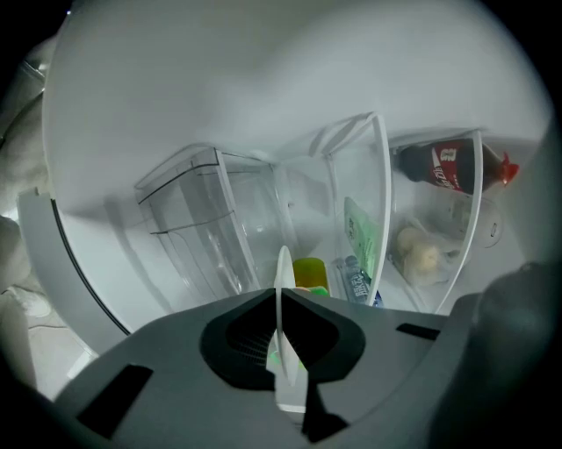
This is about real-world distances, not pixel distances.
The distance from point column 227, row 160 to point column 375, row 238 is 246mm.
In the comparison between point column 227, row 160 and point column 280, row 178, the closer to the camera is point column 227, row 160.
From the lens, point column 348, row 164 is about 339mm away.
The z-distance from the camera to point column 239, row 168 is 235mm.
